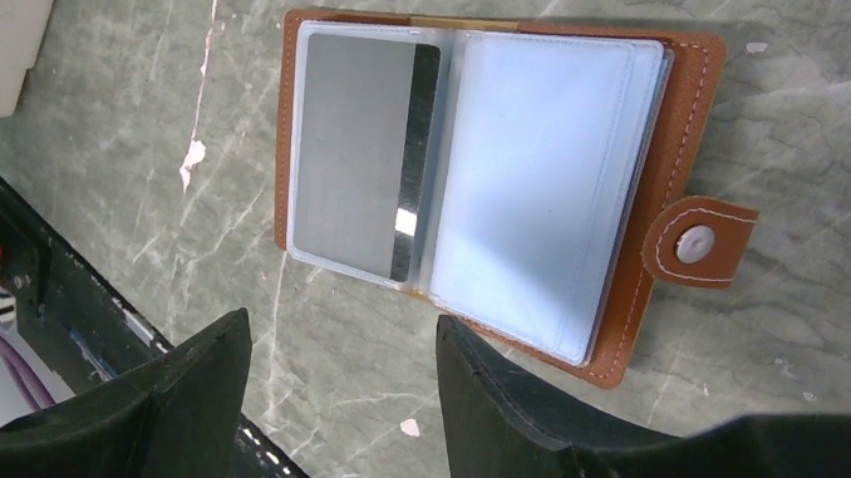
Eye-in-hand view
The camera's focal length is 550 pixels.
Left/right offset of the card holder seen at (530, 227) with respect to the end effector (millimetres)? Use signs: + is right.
+59
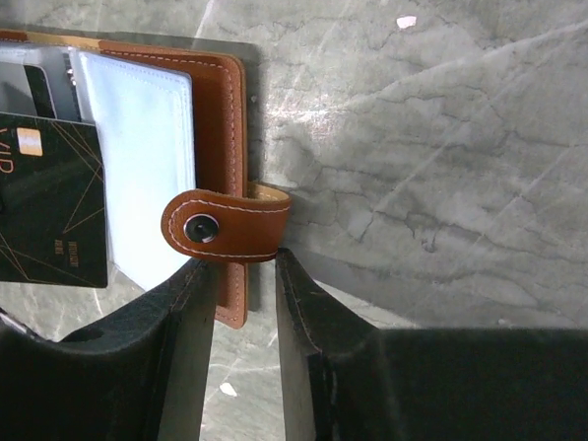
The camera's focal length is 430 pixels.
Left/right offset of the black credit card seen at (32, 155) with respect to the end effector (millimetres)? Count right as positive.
-86
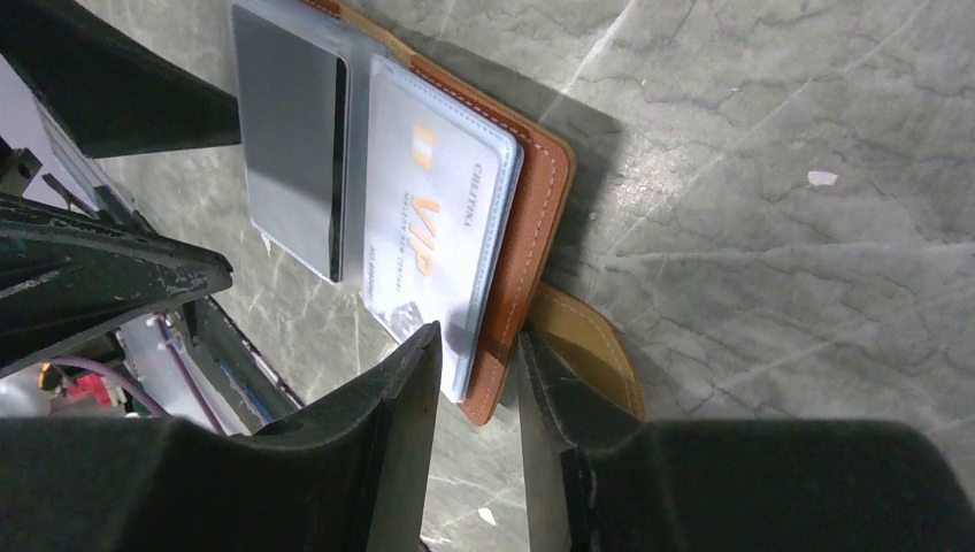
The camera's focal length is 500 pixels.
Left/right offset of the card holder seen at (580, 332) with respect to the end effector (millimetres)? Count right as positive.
+28
